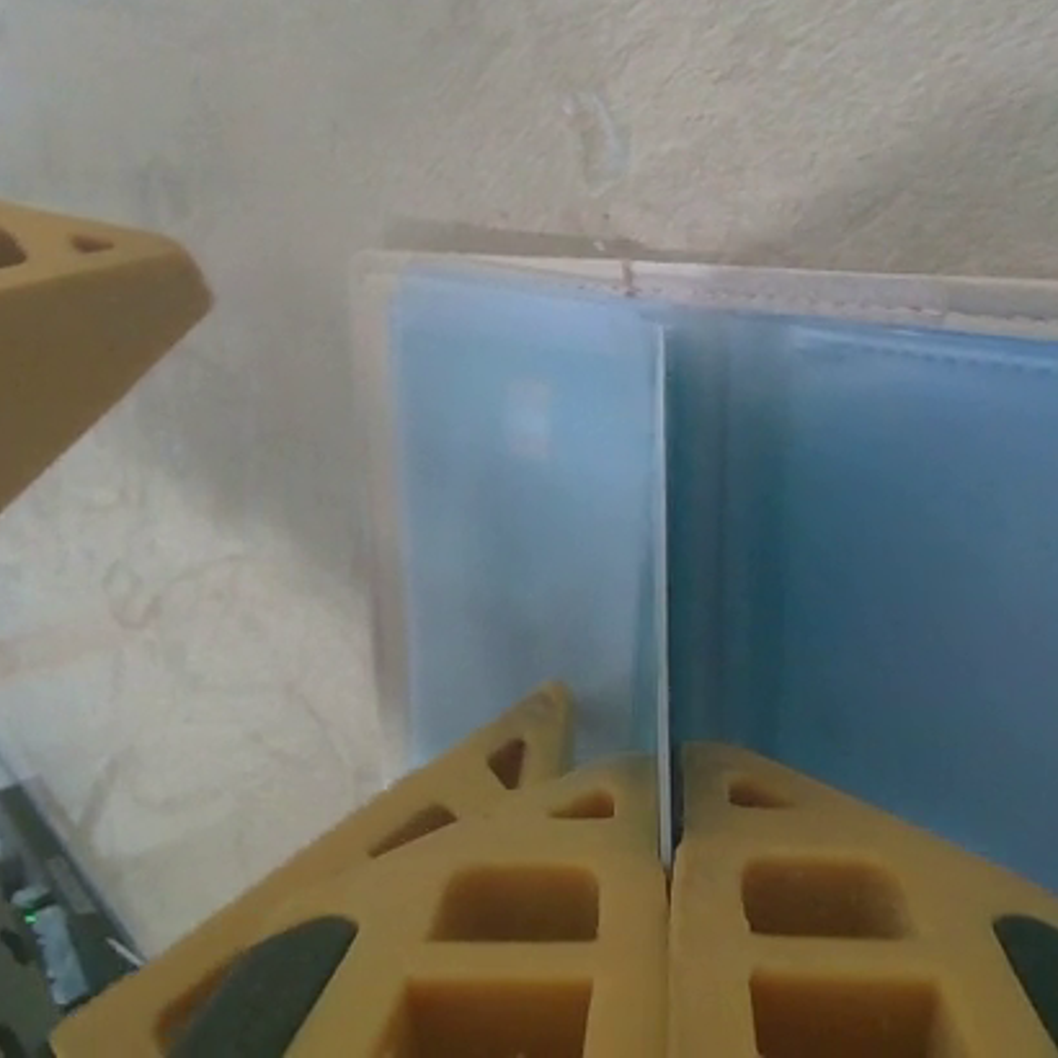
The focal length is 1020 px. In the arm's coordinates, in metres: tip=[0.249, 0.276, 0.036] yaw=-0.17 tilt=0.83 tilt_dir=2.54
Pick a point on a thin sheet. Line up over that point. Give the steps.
Thin sheet: at (667, 594)
Going straight down, the gripper lands at: (822, 725)
Offset right in the image ≈ -0.017 m
Offset up in the image ≈ 0.012 m
Image right, in the arm's axes = (cos(yaw), sin(yaw)) = (cos(-0.17), sin(-0.17)) = (0.986, -0.169)
Image up, in the arm's axes = (-sin(yaw), cos(yaw)) = (0.169, 0.986)
Move = offset right × image right + offset up × image up = -0.017 × (0.986, -0.169) + 0.012 × (0.169, 0.986) = (-0.015, 0.015) m
Target = tip + move = (0.249, 0.276) + (-0.015, 0.015) = (0.234, 0.291) m
Distance to move = √((-0.015)² + 0.015²) = 0.021 m
Lined up before the move (within 0.02 m)? 0.021 ≥ 0.02, so no
